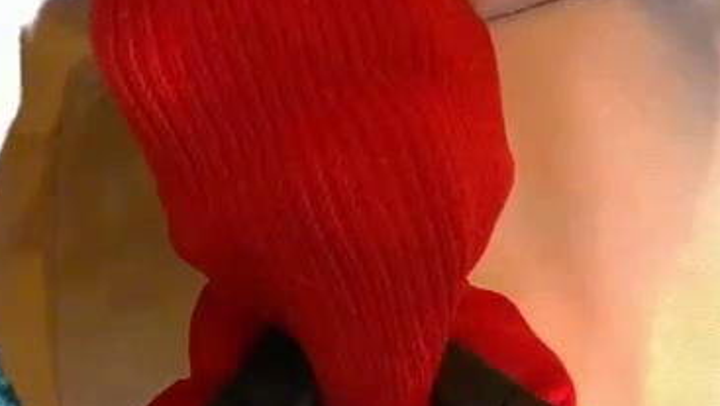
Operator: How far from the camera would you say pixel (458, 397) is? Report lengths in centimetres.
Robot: around 7.2 cm
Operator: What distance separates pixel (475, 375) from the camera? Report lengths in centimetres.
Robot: around 7.9 cm
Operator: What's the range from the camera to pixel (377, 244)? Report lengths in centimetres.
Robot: around 8.1 cm
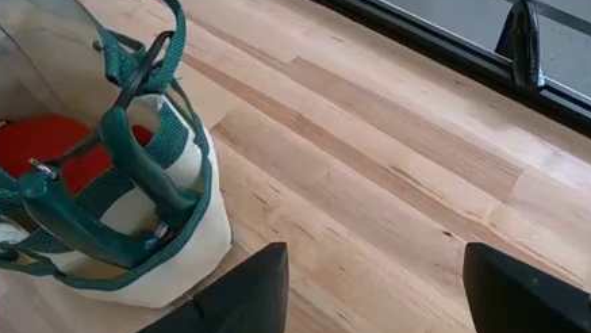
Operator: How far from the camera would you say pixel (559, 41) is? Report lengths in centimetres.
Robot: around 142.0 cm
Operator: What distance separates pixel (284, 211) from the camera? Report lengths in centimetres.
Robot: around 33.1 cm
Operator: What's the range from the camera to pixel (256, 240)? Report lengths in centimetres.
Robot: around 32.1 cm
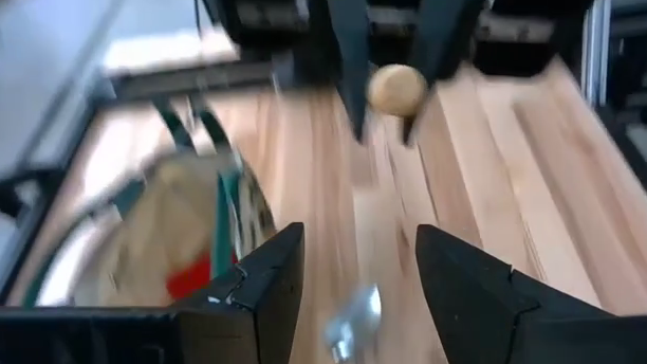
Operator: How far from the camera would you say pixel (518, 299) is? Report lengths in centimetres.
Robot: around 6.0 cm
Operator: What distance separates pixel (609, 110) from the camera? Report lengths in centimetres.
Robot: around 43.2 cm
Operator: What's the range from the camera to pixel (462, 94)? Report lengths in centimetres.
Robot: around 48.6 cm
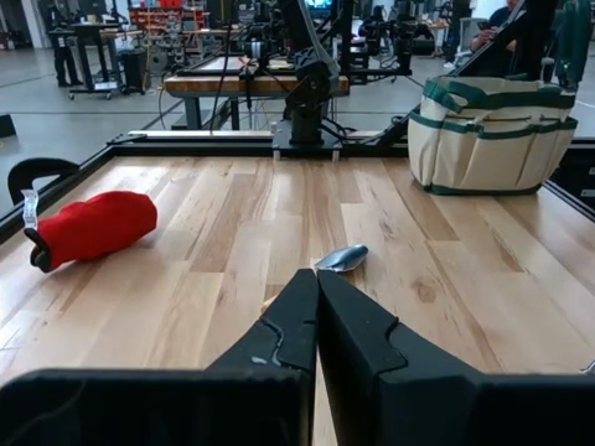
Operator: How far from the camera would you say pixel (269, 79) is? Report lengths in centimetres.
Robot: around 142.2 cm
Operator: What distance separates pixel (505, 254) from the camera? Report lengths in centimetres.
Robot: around 45.3 cm
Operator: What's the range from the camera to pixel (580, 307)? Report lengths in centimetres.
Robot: around 37.3 cm
